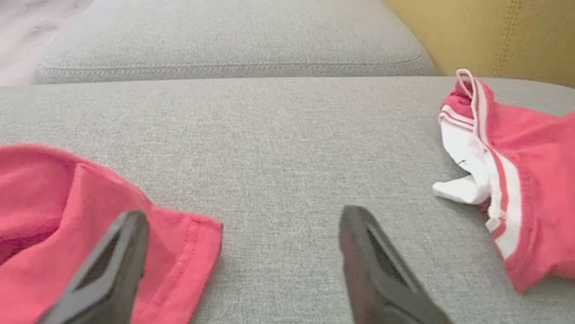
Q1. Which is nearer to the camera, would you say: the spot at pixel [314, 107] or the spot at pixel [434, 196]?
A1. the spot at pixel [434, 196]

Q2. Which is nearer to the camera, would you say: the spot at pixel [281, 73] or the spot at pixel [43, 214]?
A2. the spot at pixel [43, 214]

Q3. Which is nearer to the camera, would you say: the spot at pixel [527, 281] or the spot at pixel [344, 58]?
A3. the spot at pixel [527, 281]

